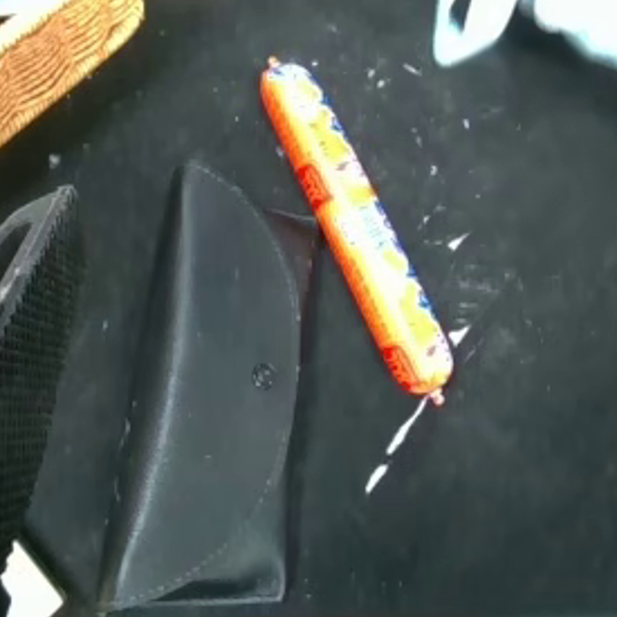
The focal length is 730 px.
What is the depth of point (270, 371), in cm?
28.2
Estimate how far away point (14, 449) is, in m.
0.088
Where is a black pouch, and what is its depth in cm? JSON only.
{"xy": [196, 387], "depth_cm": 26.8}
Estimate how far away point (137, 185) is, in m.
0.332
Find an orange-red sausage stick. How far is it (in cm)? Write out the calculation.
Location: (353, 252)
Edges: (328, 243), (387, 215)
Size in the image = sqrt((387 - 328)**2 + (243 - 215)**2) = 65 px
Actual size ~ 2.9 cm
Distance from the camera = focal length * actual size / size in the image = 730 * 2.9 / 65 = 32.6 cm
